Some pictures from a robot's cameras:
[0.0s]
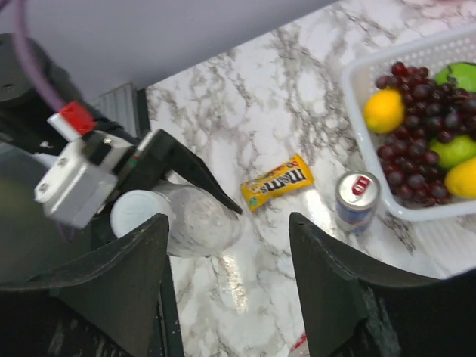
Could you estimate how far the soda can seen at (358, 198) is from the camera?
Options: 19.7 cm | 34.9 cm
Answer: 34.9 cm
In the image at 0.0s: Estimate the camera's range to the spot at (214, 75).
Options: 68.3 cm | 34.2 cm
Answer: 68.3 cm
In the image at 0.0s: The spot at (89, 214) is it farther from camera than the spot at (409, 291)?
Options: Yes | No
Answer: Yes
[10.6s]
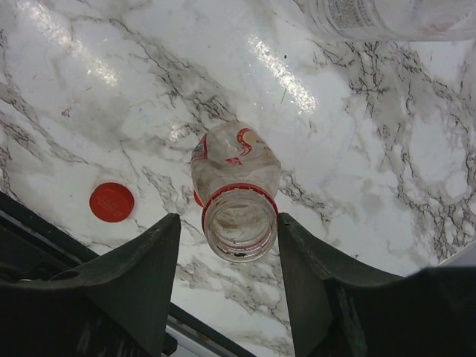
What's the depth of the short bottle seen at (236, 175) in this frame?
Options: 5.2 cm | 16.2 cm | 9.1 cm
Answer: 16.2 cm
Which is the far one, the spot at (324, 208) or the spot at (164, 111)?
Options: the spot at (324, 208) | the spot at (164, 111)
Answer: the spot at (324, 208)
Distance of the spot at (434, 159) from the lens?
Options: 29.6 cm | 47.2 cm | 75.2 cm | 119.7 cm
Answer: 29.6 cm
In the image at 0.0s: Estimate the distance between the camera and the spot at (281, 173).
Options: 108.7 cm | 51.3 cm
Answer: 51.3 cm
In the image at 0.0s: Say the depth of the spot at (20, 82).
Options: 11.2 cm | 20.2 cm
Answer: 20.2 cm
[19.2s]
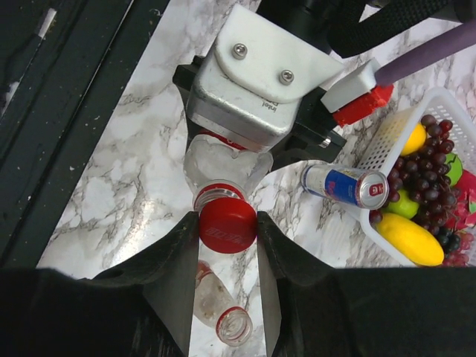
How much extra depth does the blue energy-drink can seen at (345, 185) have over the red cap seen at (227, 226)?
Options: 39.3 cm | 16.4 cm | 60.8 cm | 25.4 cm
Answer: 25.4 cm
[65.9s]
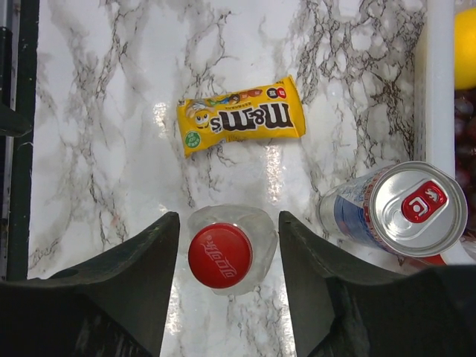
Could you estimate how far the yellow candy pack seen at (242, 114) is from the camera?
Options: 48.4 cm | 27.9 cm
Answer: 27.9 cm
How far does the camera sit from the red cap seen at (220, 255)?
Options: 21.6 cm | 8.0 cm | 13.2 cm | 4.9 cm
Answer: 13.2 cm
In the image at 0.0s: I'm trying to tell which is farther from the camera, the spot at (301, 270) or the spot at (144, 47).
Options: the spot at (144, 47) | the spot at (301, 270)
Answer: the spot at (144, 47)
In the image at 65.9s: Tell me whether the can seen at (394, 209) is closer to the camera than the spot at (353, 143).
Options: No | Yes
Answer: Yes
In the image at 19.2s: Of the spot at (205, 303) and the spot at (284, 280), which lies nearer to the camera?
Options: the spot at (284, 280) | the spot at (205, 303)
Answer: the spot at (284, 280)
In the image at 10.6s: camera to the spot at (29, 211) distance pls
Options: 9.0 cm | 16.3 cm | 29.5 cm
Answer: 29.5 cm
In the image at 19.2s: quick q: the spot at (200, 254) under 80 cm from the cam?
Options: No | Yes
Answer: Yes
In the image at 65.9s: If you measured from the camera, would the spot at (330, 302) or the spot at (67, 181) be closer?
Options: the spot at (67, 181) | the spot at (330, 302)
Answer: the spot at (330, 302)
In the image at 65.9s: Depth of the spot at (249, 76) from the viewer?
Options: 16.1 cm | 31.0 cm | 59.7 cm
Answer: 31.0 cm
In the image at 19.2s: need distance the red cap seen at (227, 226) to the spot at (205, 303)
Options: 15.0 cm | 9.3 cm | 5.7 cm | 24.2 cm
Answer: 24.2 cm
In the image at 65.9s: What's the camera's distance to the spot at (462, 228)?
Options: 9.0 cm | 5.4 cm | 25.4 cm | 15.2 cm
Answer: 15.2 cm
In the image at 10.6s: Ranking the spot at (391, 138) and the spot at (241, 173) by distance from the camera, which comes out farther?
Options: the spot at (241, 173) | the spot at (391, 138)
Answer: the spot at (391, 138)
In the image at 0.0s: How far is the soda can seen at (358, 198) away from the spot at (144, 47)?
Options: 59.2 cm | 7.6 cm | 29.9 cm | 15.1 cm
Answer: 59.2 cm
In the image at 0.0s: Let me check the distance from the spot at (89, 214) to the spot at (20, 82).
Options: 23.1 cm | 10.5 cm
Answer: 10.5 cm
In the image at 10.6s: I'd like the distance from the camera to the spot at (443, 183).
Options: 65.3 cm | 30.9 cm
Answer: 30.9 cm
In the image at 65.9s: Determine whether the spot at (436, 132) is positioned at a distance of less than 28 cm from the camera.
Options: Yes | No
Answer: Yes
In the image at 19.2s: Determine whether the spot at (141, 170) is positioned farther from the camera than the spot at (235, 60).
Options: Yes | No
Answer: Yes
